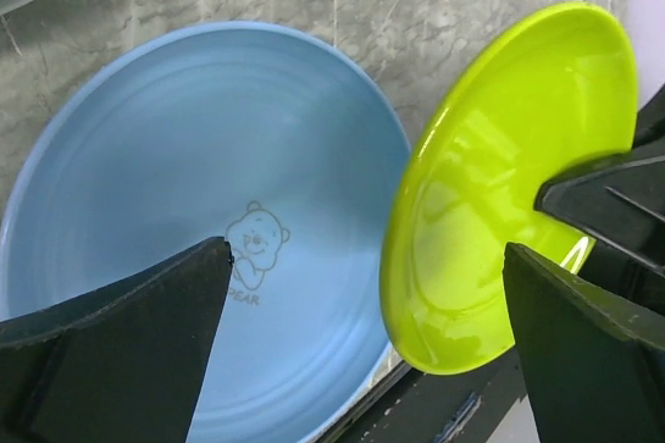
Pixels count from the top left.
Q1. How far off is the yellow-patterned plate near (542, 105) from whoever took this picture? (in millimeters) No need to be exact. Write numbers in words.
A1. one hundred eighty-eight millimetres

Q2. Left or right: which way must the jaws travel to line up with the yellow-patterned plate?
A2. right

